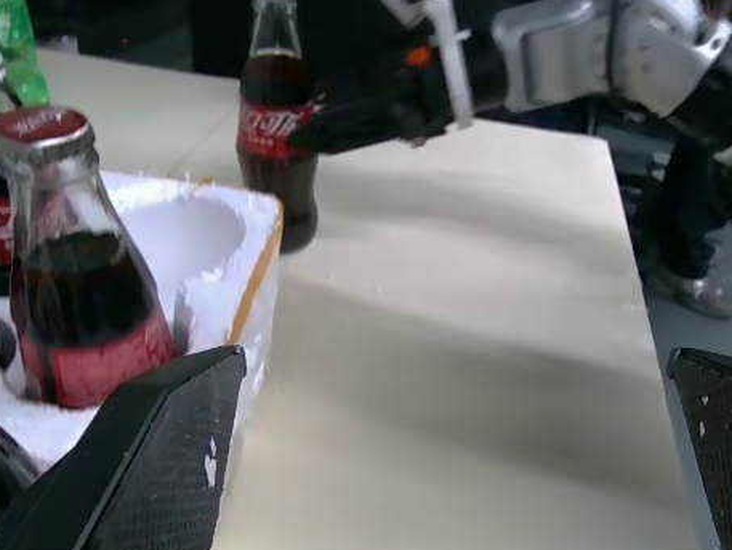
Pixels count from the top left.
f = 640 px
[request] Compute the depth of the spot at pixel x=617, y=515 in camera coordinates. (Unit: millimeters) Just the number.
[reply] 299
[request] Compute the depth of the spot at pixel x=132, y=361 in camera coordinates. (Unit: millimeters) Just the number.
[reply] 230
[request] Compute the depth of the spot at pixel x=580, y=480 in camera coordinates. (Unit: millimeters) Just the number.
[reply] 315
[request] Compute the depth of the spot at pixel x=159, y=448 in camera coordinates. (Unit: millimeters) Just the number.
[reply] 69
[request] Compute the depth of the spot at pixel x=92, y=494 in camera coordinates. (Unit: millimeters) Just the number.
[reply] 60
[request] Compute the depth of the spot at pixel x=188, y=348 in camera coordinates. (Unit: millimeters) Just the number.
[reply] 252
